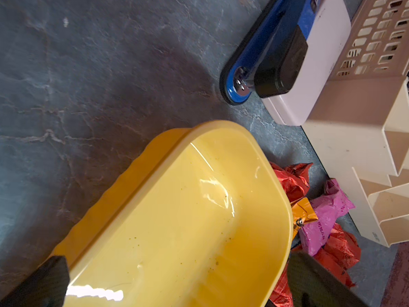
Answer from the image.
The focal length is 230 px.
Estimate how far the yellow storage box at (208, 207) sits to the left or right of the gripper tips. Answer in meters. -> Close to 0.031 meters right.
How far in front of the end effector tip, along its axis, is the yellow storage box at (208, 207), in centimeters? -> The yellow storage box at (208, 207) is 11.8 centimeters ahead.
